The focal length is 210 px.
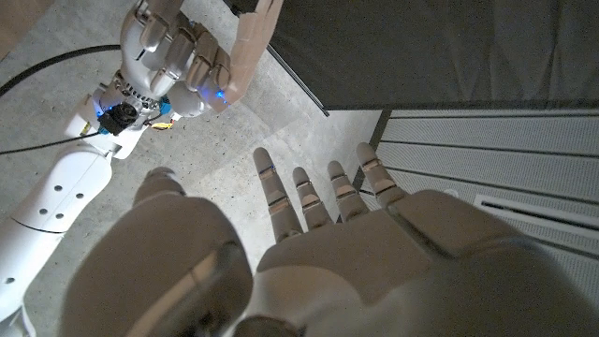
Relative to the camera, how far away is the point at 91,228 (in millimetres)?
675

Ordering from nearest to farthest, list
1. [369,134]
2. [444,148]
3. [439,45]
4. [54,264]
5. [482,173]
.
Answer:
[439,45] → [54,264] → [482,173] → [444,148] → [369,134]

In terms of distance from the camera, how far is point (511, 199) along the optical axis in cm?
94.2

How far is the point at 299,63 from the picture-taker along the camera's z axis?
85.2 cm

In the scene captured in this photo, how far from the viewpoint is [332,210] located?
4.792 ft

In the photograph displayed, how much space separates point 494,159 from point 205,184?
4.444 feet

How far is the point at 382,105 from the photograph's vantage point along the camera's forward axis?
80.3 centimetres

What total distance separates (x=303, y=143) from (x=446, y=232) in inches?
44.90

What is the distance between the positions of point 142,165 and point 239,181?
364mm

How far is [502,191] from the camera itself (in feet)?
3.179

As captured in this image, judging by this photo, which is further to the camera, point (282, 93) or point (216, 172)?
point (282, 93)

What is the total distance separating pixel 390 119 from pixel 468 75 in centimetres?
102.2

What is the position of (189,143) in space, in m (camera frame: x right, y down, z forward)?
(-0.409, -0.108, 0.809)

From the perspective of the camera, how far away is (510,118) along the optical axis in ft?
3.300

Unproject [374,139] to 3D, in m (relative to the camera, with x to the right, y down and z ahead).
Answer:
(0.601, -0.241, 1.567)

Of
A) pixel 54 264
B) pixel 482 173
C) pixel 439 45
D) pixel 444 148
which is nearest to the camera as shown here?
pixel 439 45

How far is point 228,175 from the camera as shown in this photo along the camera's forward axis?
0.926 metres

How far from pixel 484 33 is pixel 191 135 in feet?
2.911

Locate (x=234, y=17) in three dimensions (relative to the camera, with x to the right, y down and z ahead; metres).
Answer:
(-0.243, -0.577, 0.835)

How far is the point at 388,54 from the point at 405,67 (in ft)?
0.202

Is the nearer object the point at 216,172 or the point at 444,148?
the point at 216,172

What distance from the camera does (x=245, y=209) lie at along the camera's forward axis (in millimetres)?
1003
